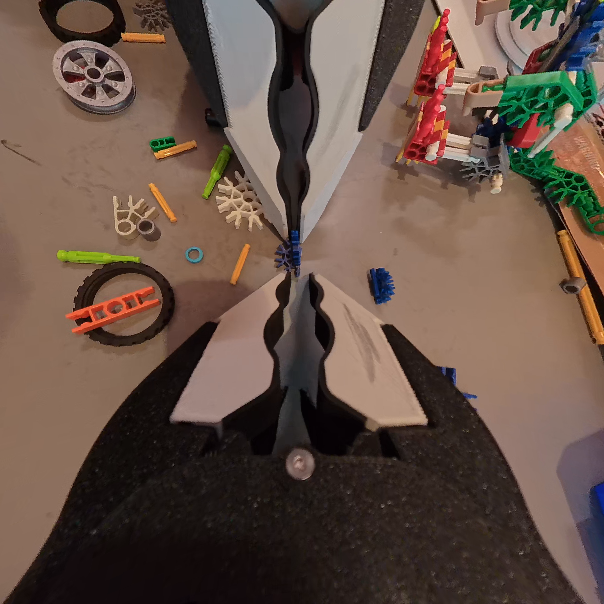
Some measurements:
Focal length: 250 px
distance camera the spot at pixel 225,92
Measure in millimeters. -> 105mm
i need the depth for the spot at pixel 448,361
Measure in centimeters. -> 16.2cm
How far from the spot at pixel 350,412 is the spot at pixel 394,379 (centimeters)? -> 1.7cm
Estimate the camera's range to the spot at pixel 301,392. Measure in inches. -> 5.6in
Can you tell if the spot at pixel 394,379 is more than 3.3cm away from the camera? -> yes
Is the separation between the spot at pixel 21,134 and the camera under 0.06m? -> no
